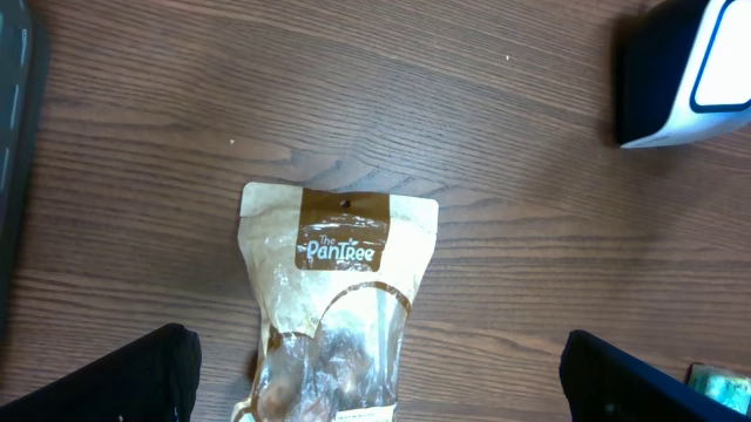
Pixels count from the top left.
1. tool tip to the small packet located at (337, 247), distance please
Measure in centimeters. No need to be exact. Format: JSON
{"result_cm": 20}
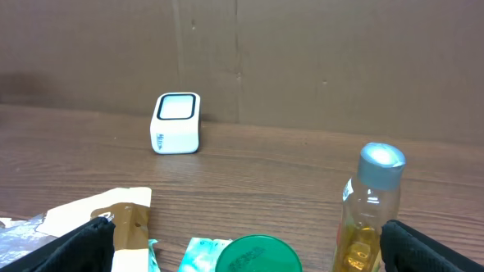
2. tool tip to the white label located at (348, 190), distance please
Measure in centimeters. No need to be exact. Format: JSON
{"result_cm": 15}
